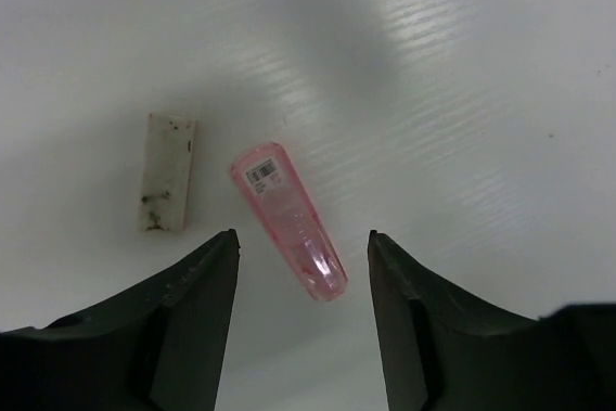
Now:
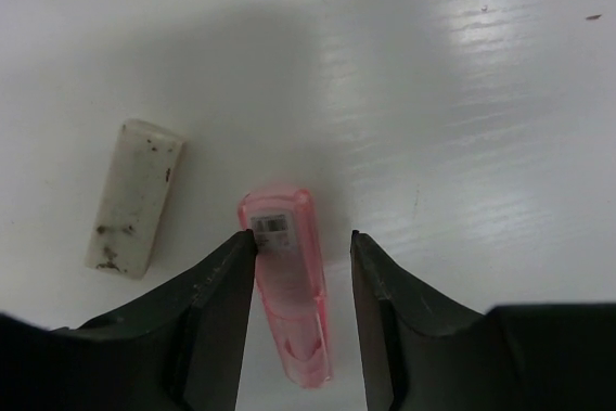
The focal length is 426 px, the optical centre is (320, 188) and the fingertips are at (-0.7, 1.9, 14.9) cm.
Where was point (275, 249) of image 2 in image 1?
[272, 189]
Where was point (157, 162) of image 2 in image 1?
[180, 137]
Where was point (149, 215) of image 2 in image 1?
[180, 180]
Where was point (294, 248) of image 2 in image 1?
[286, 183]
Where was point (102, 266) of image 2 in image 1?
[150, 228]
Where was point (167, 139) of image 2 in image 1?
[184, 119]
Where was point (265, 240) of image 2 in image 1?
[262, 186]
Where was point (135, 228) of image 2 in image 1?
[170, 193]
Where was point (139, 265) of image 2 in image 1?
[178, 222]
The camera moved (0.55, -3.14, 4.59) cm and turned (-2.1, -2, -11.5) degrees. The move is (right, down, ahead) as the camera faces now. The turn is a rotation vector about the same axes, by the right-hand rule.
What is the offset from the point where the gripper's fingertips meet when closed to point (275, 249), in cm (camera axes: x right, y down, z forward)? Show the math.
In image 1: (272, 189)
Lens distortion: small
Without the rotation = (272, 189) rotated by (2.1, 2, 11.5) degrees = (289, 165)
Shift in y = 165 - 249 = -84 px
Pixels from centre = 165 - 188 = -23 px
Depth = (focal length · move down - pixels from centre · move ahead) / shift = (426 · (-3.14) - (-23) · 4.59) / (-84) = (-1337.64 - (-105.57)) / (-84) = -1232.07 / (-84) = 14.7 cm
Right of the camera = (x - centre x) · depth / focal length = (275 - 320) · 14.7 / 426 = -1.6 cm
Down from the camera = (y - centre y) · depth / focal length = (249 - 188) · 14.7 / 426 = 2.1 cm
Offset = (right, down, depth) - fingertips = (-1.6, 2.1, 14.7) - (-0.7, 1.9, 14.9) = (-0.9, 0.2, -0.2) cm
Between the fingers? yes
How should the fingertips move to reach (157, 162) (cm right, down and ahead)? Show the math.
In image 1: (180, 137)
Lens distortion: small
Without the rotation = (180, 137) rotated by (2.1, 2, 11.5) degrees = (210, 96)
Shift in y = 96 - 162 = -66 px
Pixels from centre = 96 - 188 = -92 px
Depth = (focal length · move down - pixels from centre · move ahead) / shift = (426 · (-3.14) - (-92) · 4.59) / (-66) = (-1337.64 - (-422.28)) / (-66) = -915.36 / (-66) = 13.9 cm
Right of the camera = (x - centre x) · depth / focal length = (157 - 320) · 13.9 / 426 = -5.3 cm
Down from the camera = (y - centre y) · depth / focal length = (162 - 188) · 13.9 / 426 = -0.8 cm
Offset = (right, down, depth) - fingertips = (-5.3, -0.8, 13.9) - (-0.7, 1.9, 14.9) = (-4.6, -2.7, -1.0) cm
Between the fingers? no
